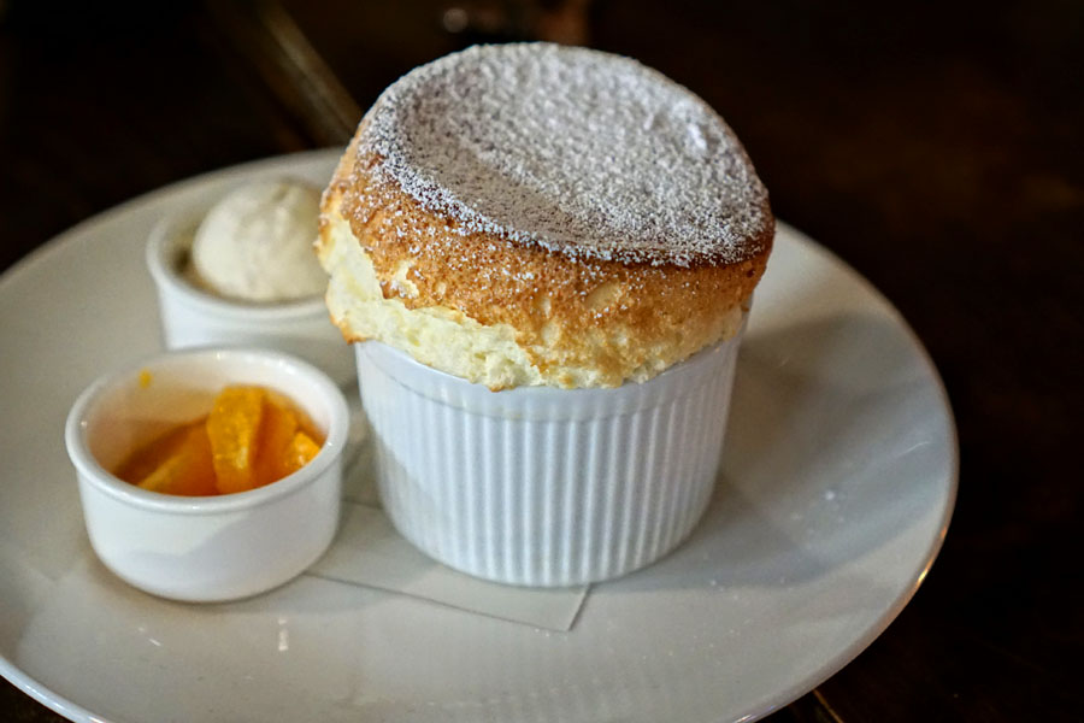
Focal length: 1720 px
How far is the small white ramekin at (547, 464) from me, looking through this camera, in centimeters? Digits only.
39.5
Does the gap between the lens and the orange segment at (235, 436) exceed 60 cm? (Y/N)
N
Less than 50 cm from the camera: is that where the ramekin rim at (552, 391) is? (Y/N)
Y
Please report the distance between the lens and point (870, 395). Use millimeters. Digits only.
461
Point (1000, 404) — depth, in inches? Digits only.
18.6
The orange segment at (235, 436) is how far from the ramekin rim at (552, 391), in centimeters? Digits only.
8.1
